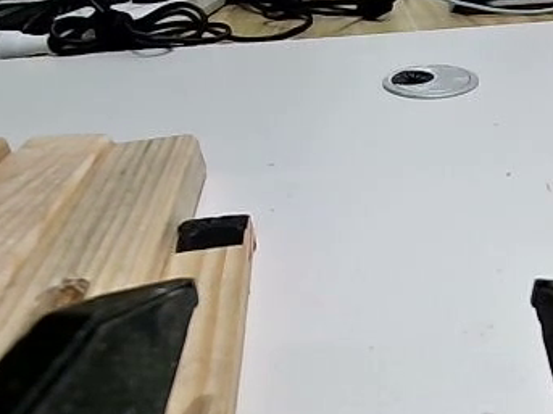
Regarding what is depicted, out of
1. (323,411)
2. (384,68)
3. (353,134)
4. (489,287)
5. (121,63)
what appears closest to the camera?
(323,411)

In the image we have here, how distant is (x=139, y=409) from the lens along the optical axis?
0.082m

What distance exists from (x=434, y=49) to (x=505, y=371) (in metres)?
0.298

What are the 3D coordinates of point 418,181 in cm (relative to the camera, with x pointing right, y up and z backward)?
(6.0, 1.1, -20.5)

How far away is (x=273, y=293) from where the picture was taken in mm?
159

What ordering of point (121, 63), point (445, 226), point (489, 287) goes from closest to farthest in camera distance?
point (489, 287) → point (445, 226) → point (121, 63)

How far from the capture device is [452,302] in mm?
142

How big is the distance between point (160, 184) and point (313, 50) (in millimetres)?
241

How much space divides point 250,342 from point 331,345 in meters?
0.024

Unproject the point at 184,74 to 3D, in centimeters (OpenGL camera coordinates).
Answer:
(-6.2, 9.1, -37.2)

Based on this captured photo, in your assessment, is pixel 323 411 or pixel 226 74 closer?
pixel 323 411

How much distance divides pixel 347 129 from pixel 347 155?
1.20 inches

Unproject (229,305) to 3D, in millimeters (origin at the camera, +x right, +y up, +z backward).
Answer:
(-12, -27, -135)

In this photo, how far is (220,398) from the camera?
0.109 m

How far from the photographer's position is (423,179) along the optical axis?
0.205m

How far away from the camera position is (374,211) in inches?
7.45

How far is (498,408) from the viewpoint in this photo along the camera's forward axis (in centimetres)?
10.8

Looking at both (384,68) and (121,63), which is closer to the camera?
(384,68)

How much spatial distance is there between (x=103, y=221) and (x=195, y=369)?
72 mm

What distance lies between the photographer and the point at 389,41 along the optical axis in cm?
39.1

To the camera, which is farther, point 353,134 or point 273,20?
point 273,20

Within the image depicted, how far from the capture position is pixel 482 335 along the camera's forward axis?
128 millimetres

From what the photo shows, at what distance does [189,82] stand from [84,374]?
308 millimetres
